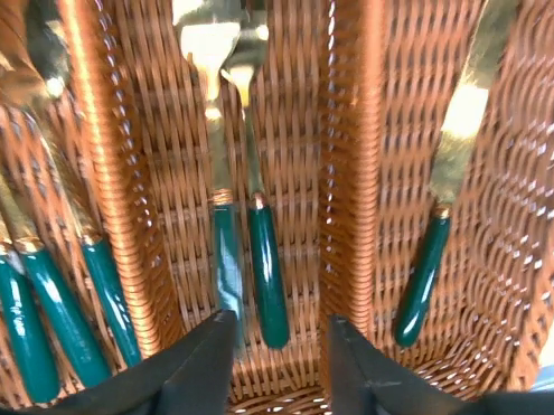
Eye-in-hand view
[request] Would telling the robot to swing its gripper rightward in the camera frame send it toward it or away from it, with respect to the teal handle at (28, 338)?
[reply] Away from it
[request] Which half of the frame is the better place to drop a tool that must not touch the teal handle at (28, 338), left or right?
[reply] Right
